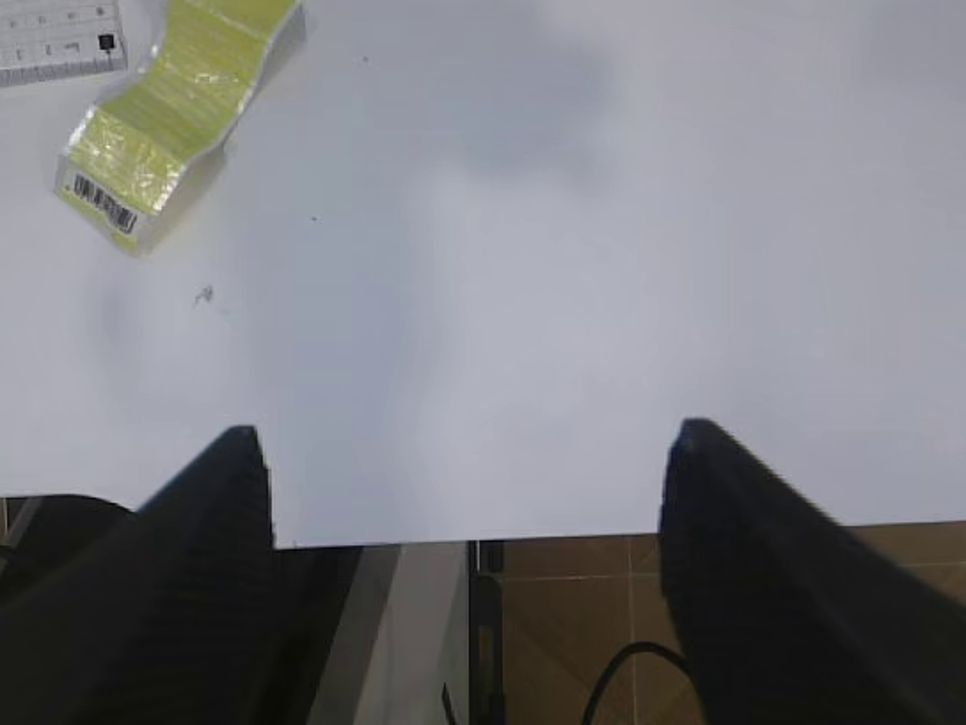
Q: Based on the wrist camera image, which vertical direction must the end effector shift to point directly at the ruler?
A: up
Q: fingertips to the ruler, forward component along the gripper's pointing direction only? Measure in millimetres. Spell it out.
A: two hundred twenty millimetres
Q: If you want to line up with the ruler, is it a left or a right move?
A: left
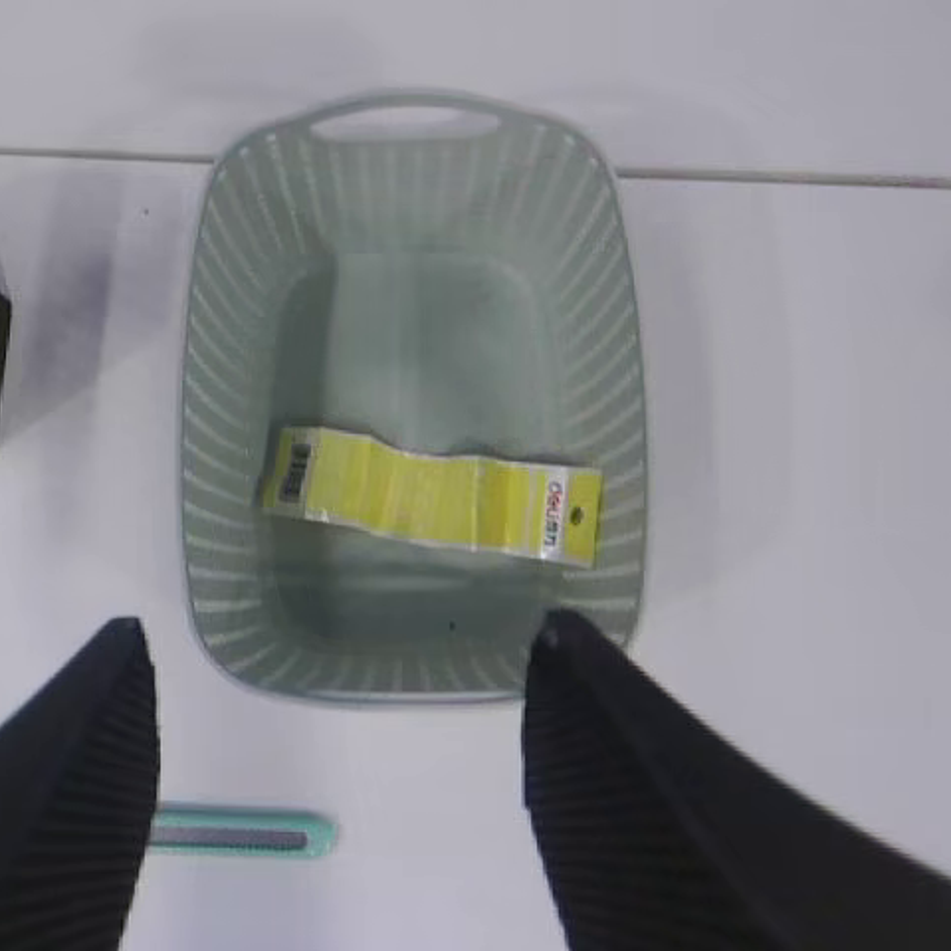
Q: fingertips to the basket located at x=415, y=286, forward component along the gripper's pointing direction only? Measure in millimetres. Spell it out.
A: three hundred seventeen millimetres
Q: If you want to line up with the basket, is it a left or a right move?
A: right
